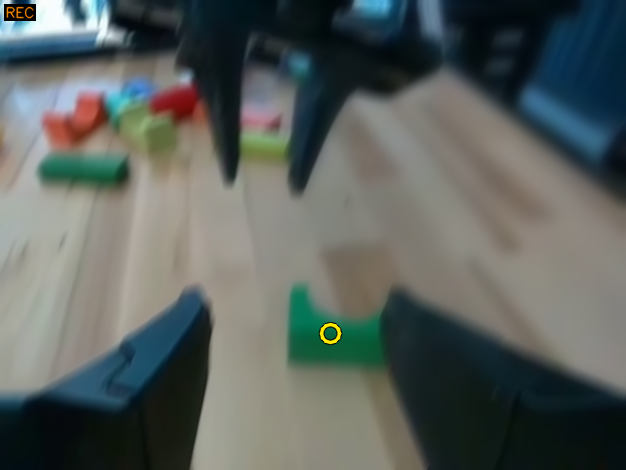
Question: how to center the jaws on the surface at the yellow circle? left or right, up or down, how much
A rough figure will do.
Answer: right by 3 cm / down by 6 cm

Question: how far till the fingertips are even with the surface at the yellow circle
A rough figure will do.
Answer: roughly 8 cm

